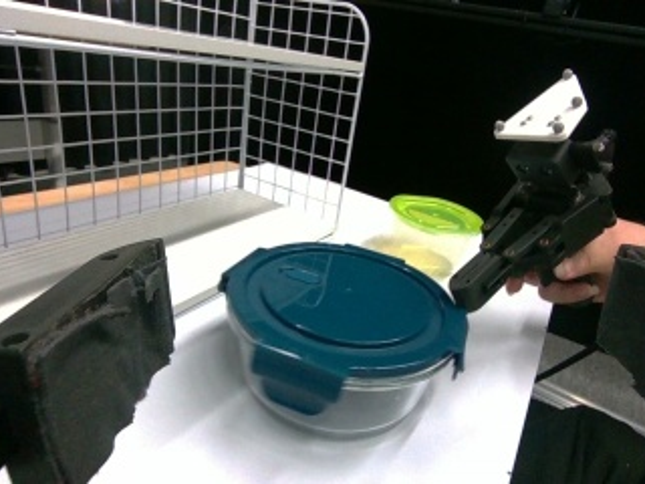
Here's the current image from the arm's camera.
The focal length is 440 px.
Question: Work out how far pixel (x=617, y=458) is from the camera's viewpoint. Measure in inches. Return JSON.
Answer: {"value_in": 13.0}

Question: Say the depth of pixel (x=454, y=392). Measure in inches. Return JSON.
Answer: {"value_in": 12.2}

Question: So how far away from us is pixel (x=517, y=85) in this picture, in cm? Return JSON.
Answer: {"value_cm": 115.0}

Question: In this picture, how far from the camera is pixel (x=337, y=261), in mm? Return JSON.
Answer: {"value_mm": 321}

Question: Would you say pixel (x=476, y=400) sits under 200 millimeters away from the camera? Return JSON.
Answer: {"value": false}

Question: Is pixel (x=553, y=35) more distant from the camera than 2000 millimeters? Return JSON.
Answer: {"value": false}

